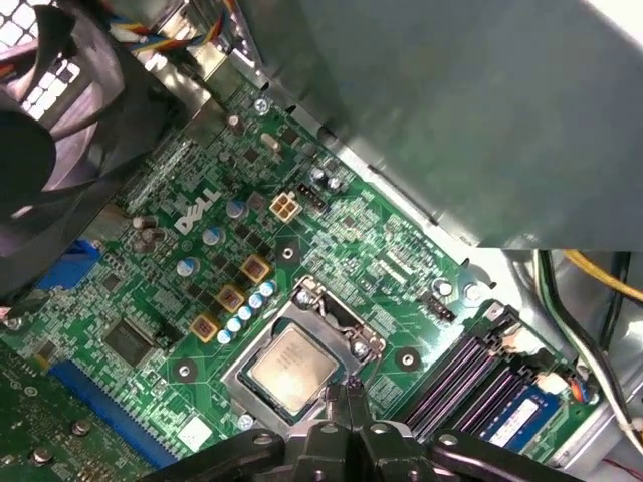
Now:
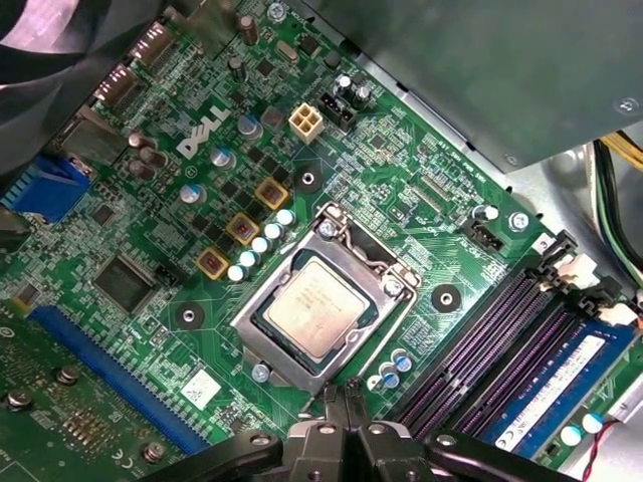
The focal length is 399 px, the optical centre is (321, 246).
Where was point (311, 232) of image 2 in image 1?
[289, 302]
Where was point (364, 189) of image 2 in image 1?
[336, 263]
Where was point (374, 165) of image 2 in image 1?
[345, 241]
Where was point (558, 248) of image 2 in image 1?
[503, 321]
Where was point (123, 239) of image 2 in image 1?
[128, 303]
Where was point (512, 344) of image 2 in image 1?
[465, 401]
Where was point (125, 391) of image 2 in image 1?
[129, 436]
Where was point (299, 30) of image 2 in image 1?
[281, 122]
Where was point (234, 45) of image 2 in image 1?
[224, 135]
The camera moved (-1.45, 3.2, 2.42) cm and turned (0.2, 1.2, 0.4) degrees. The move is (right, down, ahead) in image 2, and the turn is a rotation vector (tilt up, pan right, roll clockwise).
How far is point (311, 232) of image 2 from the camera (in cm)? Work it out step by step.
Same point in image 1: (289, 302)
Lens distortion: small
With the camera's turn undone = (289, 302) rotated by (-0.2, -1.2, -0.4) degrees = (281, 304)
Shift in y = 304 − 232 = 72 px
Pixels from centre = 304 − 246 = 58 px
Depth = (focal length × move down − pixels from centre × move ahead) ÷ shift = (399 × 3.2 − 58 × 2.42) ÷ 72 = (1276.8 − 140.36) ÷ 72 = 1136.44 ÷ 72 = 15.8 cm
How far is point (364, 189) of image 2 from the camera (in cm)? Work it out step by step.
Same point in image 1: (336, 263)
Lens distortion: small
With the camera's turn undone = (336, 263) rotated by (-0.2, -1.2, -0.4) degrees = (328, 264)
Shift in y = 264 − 189 = 75 px
Pixels from centre = 264 − 246 = 18 px
Depth = (focal length × move down − pixels from centre × move ahead) ÷ shift = (399 × 3.2 − 18 × 2.42) ÷ 75 = (1276.8 − 43.56) ÷ 75 = 1233.24 ÷ 75 = 16.4 cm
